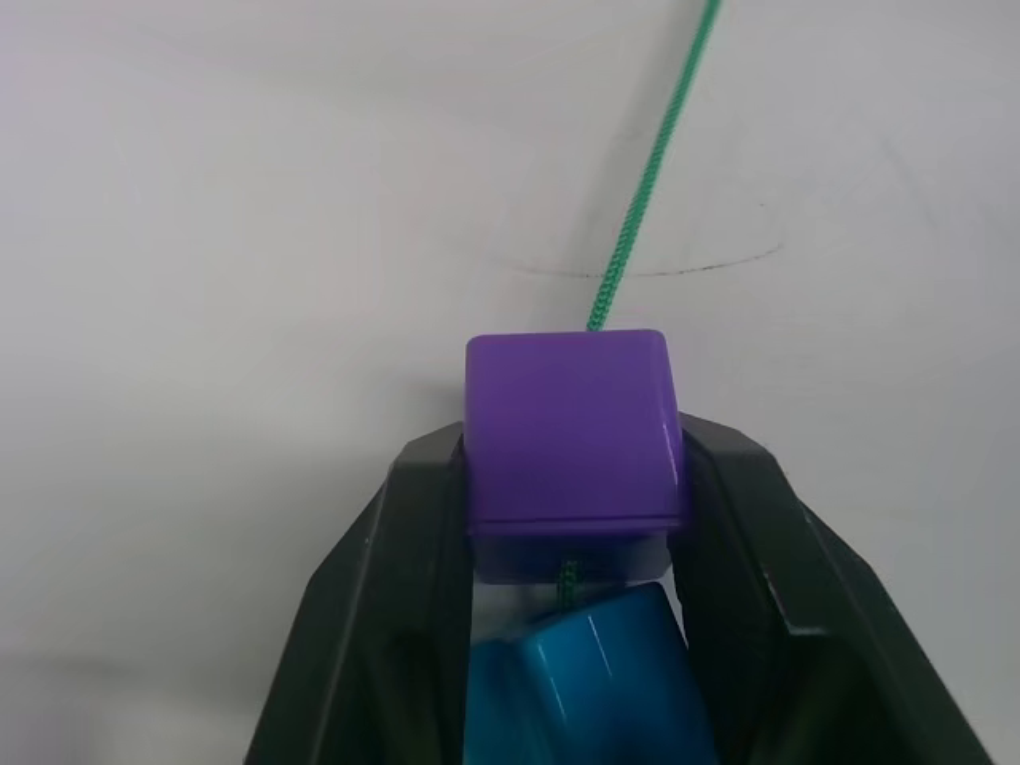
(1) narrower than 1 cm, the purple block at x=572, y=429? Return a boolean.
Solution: false
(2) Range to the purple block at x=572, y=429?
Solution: 8.0 cm
